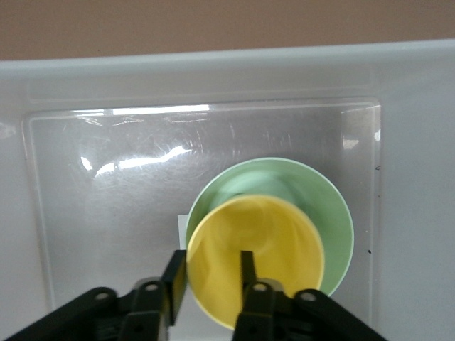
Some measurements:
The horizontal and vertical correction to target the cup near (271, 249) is 0.041 m right and 0.003 m up.
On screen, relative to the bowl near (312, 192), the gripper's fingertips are lower.
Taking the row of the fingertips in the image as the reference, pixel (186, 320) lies below it.
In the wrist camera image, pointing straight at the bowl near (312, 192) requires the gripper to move up.
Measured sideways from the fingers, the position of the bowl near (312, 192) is 0.074 m right.
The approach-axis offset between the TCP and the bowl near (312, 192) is 0.051 m.
